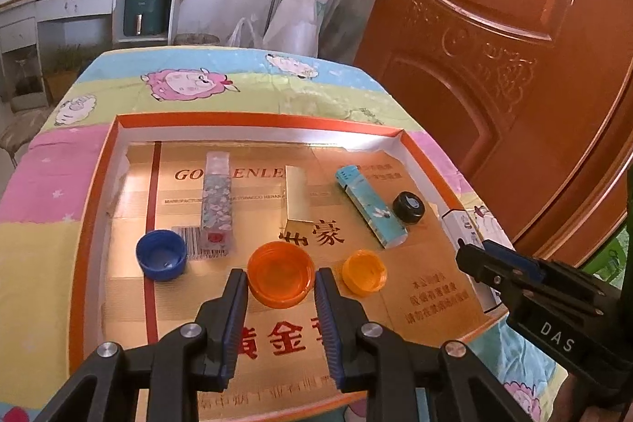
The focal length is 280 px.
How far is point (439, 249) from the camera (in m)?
0.222
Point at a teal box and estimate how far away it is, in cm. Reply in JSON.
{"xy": [377, 215], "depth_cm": 21.2}
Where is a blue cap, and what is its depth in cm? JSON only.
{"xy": [161, 252], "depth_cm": 15.4}
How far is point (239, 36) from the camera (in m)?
1.043
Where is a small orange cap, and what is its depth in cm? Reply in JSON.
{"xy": [281, 271], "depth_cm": 12.3}
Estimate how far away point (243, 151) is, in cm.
25.1
